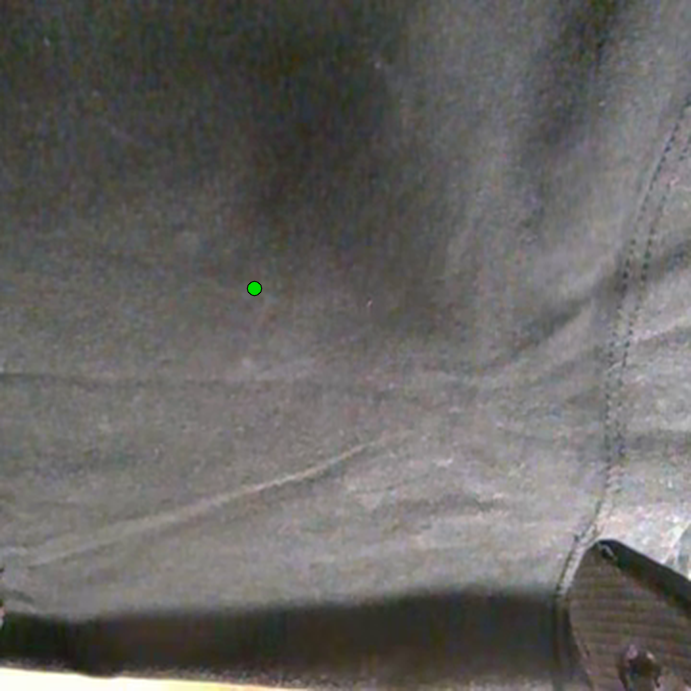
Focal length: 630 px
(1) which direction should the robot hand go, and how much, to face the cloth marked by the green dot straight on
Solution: Left: 0.2 in and up: 1.2 in
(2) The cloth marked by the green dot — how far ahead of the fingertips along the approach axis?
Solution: 1.7 in
